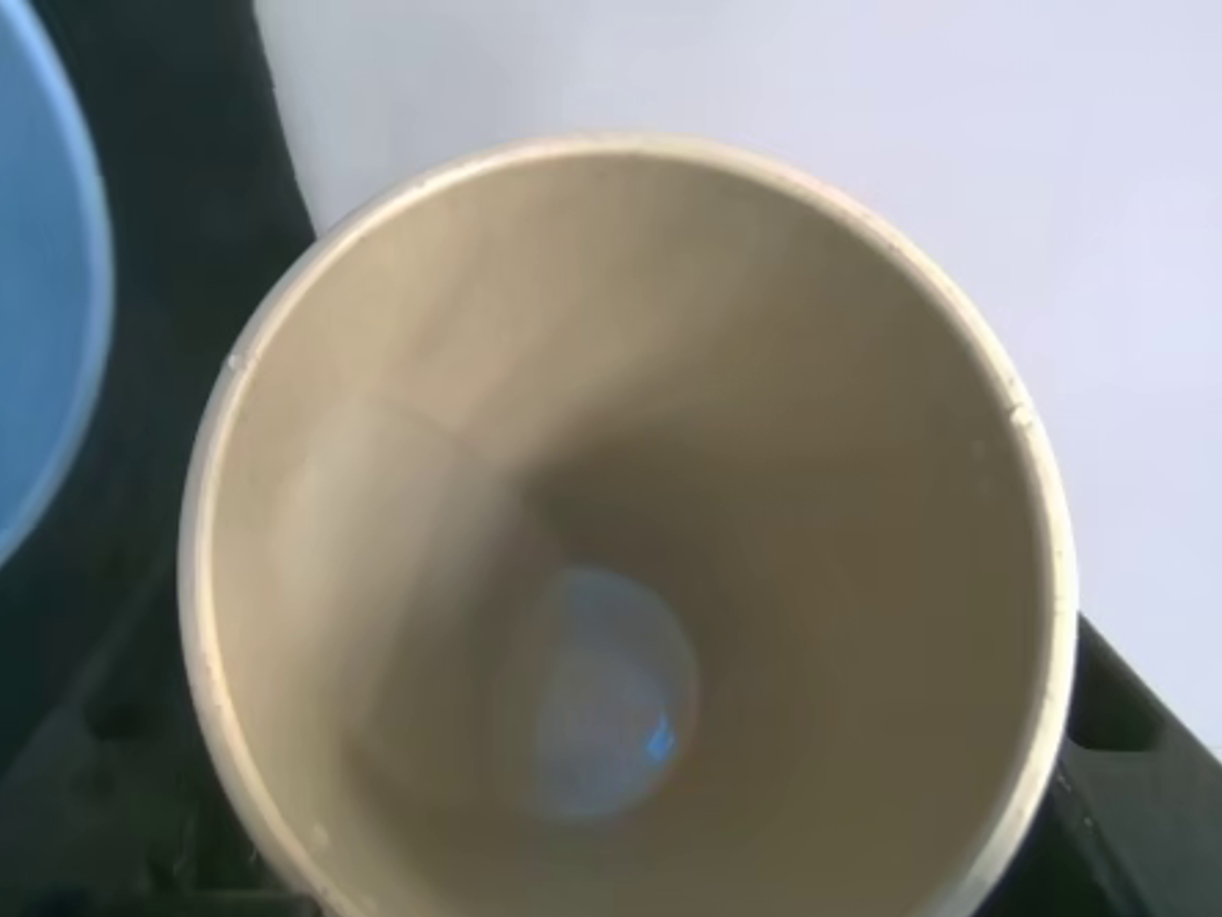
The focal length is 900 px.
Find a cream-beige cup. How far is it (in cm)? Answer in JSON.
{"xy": [626, 552], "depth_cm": 14.1}
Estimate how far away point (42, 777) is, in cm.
7.4
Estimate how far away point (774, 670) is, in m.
0.120
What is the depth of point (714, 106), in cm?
26.8
